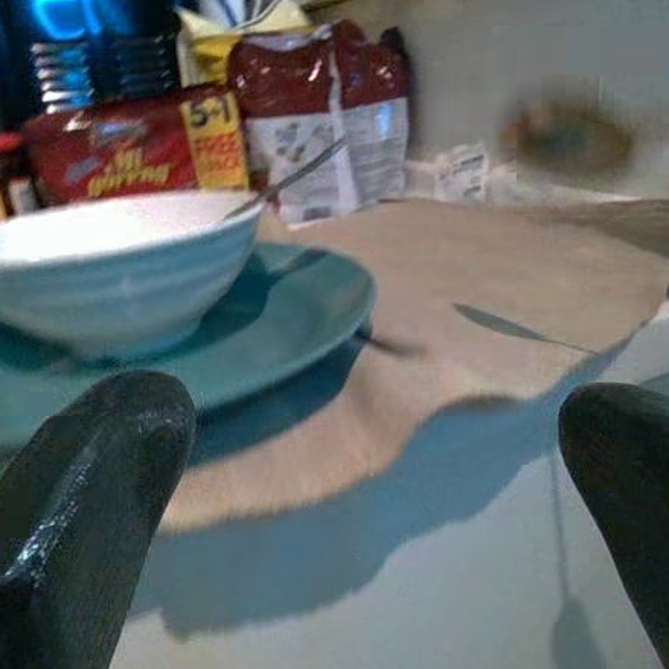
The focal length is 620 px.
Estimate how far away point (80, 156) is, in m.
0.505
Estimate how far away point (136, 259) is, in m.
0.248
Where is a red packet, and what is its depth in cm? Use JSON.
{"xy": [131, 140], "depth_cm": 51.5}
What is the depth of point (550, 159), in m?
0.458
